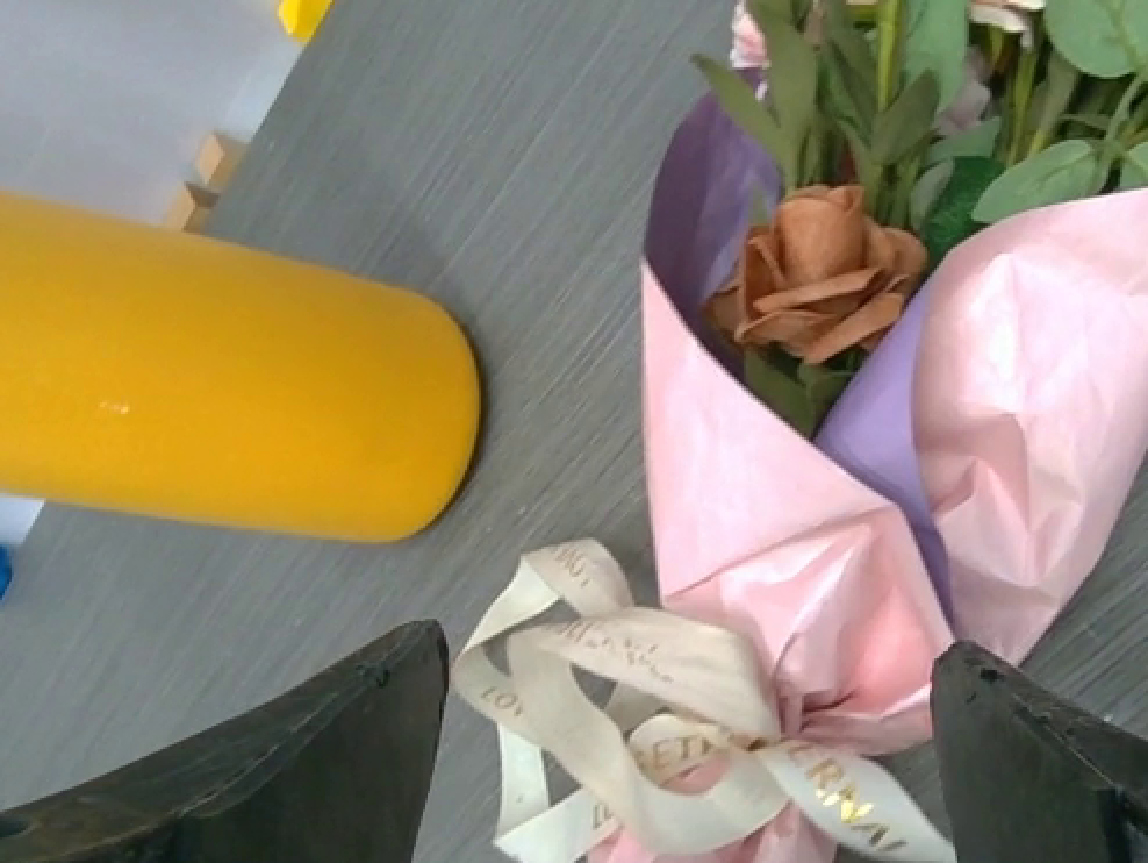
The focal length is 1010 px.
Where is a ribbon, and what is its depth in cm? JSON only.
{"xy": [665, 736], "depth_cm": 32.3}
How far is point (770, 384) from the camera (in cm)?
28.9
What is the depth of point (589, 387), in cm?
43.3
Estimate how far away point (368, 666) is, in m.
0.128
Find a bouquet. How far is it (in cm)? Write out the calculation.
Pixel: (967, 170)
Opposite edges: (641, 275), (1090, 565)
Size in pixels = √((1090 − 641)² + (565 − 275)²) = 535 px
True size ≈ 14.6 cm
Depth = focal length × true size ÷ size in pixels = 1010 × 14.6 ÷ 535 = 27.6 cm
